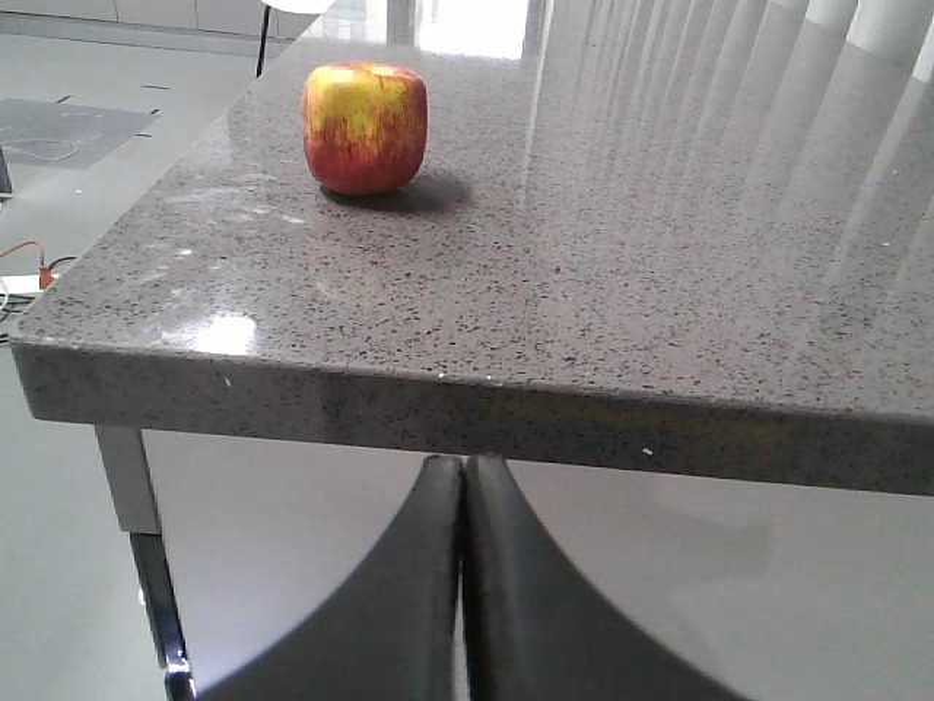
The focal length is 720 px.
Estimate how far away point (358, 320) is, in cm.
29.9
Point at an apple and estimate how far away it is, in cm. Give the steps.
Location: (367, 127)
Opposite edges: (304, 129), (426, 129)
Span in the image = 426 - 304 = 122 px
Actual span ≈ 6.4 cm
Distance = focal length · actual span / span in the image = 720 · 6.4 / 122 = 37.8 cm
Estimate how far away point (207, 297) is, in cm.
30.4
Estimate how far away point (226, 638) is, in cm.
37.4
